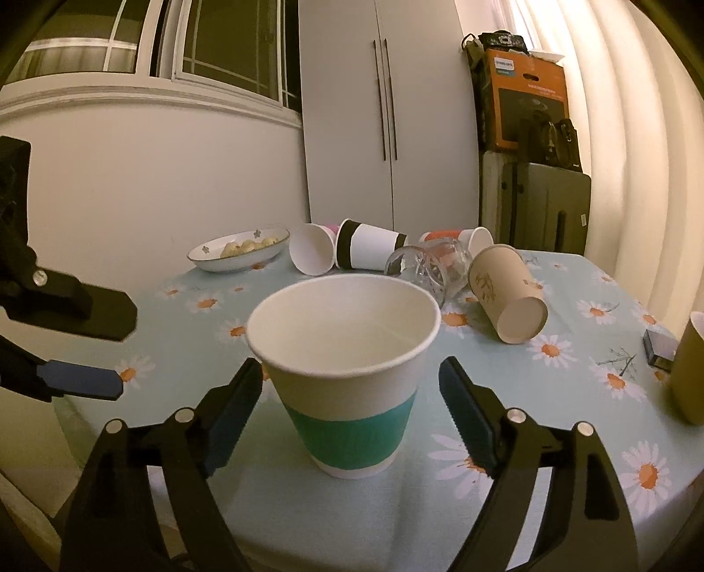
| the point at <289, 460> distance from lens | 13.0 cm |
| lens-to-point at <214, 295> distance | 35.0 cm |
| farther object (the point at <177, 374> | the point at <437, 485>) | the point at <177, 374> |
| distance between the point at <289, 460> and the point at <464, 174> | 154.3 cm |
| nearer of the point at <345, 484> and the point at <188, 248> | the point at <345, 484> |
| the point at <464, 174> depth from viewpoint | 130.0 cm |
